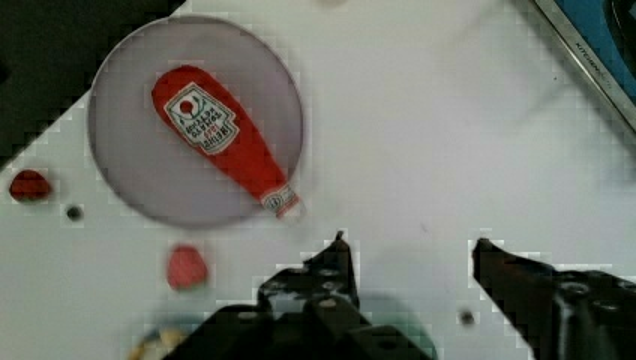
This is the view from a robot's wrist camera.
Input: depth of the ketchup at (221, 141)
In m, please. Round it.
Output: 0.49
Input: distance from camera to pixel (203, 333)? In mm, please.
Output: 98
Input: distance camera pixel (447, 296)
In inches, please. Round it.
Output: 21
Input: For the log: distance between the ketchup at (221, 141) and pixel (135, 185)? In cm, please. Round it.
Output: 12
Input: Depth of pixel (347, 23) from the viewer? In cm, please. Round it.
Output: 53
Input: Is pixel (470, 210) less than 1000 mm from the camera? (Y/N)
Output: Y
